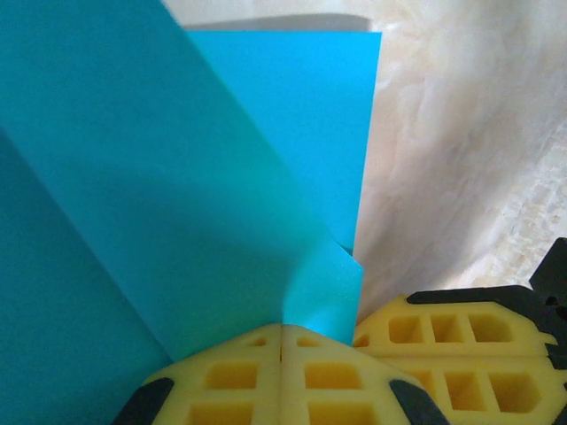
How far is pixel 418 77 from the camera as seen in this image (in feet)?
0.307

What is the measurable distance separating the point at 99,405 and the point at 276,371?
1.28 inches

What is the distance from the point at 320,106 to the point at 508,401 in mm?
92

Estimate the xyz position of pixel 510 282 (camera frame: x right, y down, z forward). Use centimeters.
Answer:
(18.3, 5.2, 27.1)

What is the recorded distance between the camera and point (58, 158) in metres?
0.045

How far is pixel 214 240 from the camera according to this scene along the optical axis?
66mm

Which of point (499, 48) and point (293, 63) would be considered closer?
point (293, 63)

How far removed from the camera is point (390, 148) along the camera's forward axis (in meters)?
0.097

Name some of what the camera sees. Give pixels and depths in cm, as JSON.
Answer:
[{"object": "folded turquoise paper", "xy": [133, 177], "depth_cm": 5.2}]

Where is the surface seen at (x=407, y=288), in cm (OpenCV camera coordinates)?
(5.3, 3.0, 14.1)

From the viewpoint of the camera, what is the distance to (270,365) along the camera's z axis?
0.070 m

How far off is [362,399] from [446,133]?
0.299 ft

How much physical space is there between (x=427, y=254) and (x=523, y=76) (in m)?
0.082

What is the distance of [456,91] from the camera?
110 millimetres

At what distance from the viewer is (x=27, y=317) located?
0.163 feet

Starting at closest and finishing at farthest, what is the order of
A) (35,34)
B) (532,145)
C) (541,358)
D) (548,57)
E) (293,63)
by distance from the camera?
(35,34), (293,63), (541,358), (548,57), (532,145)

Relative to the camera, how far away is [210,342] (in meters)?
0.076

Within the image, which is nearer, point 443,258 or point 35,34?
point 35,34
